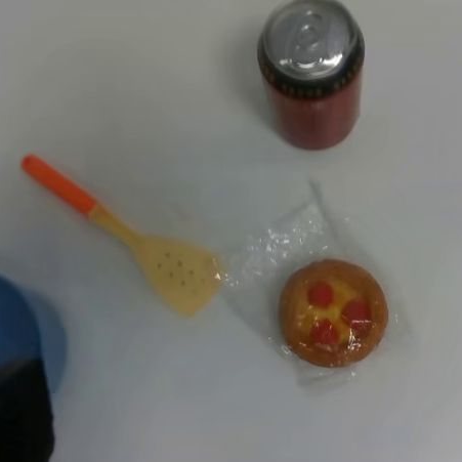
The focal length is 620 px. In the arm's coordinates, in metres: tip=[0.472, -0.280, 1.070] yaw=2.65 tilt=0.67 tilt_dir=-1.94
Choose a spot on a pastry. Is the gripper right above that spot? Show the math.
Pastry: at (333, 311)
Going straight down, the gripper lands at: (325, 414)
Error right in the picture ≈ 0.007 m
Error up in the picture ≈ 0.065 m
Picture right, in the arm's axes = (cos(yaw), sin(yaw)) = (cos(2.65), sin(2.65)) = (-0.882, 0.472)
Picture up, in the arm's axes = (-sin(yaw), cos(yaw)) = (-0.472, -0.882)
Move = error right × picture right + error up × picture up = 0.007 × (-0.882, 0.472) + 0.065 × (-0.472, -0.882) = (-0.037, -0.054) m
Target = tip + move = (0.472, -0.280) + (-0.037, -0.054) = (0.435, -0.334) m
Length of the move = √((-0.037)² + (-0.054)²) = 0.065 m
Lined up (within 0.02 m)? 0.065 ≥ 0.02, so no
